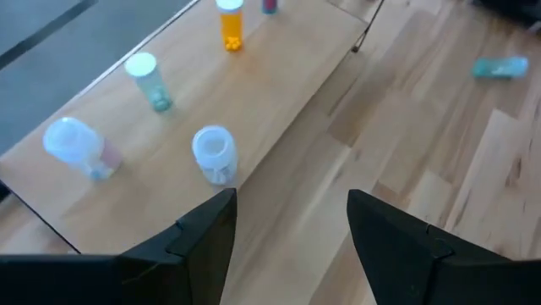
### Looking at the picture, what's the actual width of the white cap at (139, 64)? Report lengths in centimetres.
2.6

### Say how far the white cap at (139, 64) is from the orange bottle at (228, 15). Report lengths in centimetres.
10.6

### what is distance of the white cap at (139, 64) to the camera
Report lengths in centimetres.
23.3

